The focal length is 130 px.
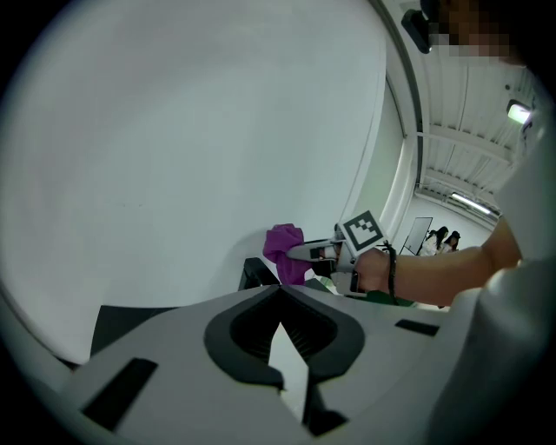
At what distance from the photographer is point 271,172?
297 millimetres

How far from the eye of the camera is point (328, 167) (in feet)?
1.291

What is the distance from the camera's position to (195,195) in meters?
0.227

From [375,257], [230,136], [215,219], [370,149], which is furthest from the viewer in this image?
[370,149]

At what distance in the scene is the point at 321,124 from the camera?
31.3 cm

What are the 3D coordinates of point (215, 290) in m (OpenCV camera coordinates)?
(-0.182, 0.201, 0.337)

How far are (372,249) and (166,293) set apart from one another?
0.468 meters

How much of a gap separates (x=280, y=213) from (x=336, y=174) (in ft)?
0.850

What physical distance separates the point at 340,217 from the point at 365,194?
2.540 ft

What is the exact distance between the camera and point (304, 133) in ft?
0.978

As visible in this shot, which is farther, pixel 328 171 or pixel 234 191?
pixel 328 171

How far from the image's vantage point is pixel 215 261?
0.304 meters

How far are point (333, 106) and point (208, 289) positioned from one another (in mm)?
657

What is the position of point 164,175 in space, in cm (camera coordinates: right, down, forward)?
(-20.1, -8.3, 18.2)

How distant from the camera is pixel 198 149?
19.7 centimetres

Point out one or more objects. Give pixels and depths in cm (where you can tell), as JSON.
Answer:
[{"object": "faucet", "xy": [255, 274]}, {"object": "cloth", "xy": [285, 249], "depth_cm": 26.7}]

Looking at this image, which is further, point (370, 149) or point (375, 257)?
point (370, 149)

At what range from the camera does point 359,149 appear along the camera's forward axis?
45.3 cm
